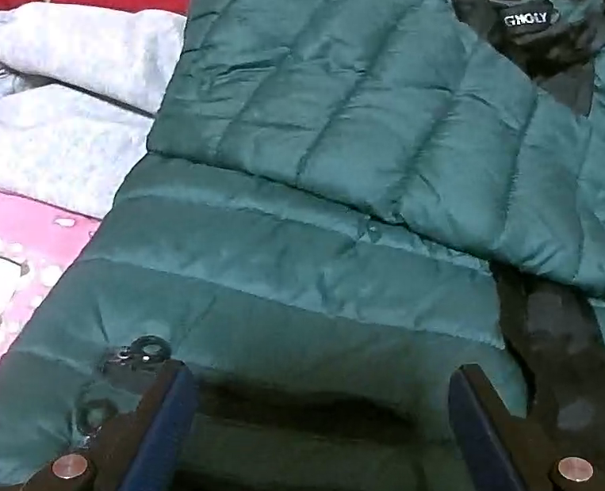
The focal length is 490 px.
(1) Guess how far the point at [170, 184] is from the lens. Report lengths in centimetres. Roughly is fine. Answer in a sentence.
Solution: Looking through the camera, the point at [170, 184] is about 23 cm away.
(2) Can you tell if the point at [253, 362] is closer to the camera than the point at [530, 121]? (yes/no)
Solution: yes
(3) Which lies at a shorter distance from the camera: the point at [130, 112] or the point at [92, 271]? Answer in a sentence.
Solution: Looking at the point at [130, 112] and the point at [92, 271], what sits nearer the lens is the point at [92, 271].
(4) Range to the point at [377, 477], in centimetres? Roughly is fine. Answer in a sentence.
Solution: Relative to the camera, the point at [377, 477] sits at a depth of 14 cm.
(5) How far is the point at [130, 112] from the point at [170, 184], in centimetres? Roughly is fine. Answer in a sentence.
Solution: Measured point to point, the point at [130, 112] and the point at [170, 184] are 11 cm apart.
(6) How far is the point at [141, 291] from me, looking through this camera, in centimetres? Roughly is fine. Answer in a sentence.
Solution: From the lens, the point at [141, 291] is about 18 cm away.
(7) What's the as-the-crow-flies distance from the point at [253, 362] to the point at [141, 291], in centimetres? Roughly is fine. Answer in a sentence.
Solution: Measured point to point, the point at [253, 362] and the point at [141, 291] are 5 cm apart.
